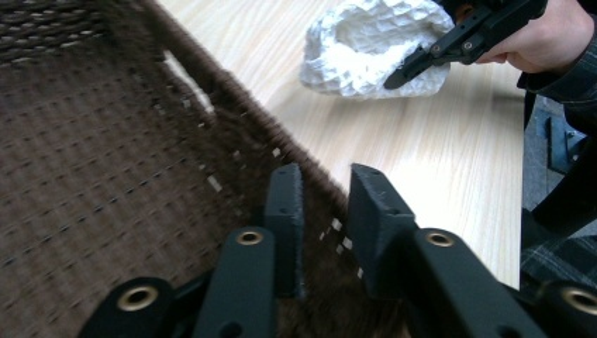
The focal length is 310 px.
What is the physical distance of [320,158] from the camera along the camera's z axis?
0.953ft

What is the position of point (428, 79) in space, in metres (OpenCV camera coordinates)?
(0.115, -0.079, 0.268)

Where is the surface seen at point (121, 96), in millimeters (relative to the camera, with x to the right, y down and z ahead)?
(-159, -66, 273)

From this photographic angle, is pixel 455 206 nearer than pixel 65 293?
No

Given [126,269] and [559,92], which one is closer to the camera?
[126,269]

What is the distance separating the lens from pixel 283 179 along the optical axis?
9.6cm

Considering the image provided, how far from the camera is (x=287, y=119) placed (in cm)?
31.1

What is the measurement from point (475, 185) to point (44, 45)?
0.419 m

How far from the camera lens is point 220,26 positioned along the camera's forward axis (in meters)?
0.381

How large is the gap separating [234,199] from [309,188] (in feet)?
0.404

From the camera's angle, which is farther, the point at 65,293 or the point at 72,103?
the point at 72,103

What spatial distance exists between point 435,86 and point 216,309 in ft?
0.916

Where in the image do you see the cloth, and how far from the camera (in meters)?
[359,48], 0.249 meters

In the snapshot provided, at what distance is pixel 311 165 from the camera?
0.121 meters

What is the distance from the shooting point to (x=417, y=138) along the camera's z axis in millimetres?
317

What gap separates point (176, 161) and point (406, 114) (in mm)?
239

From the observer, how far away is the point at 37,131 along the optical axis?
0.247 m

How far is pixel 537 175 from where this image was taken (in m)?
1.180
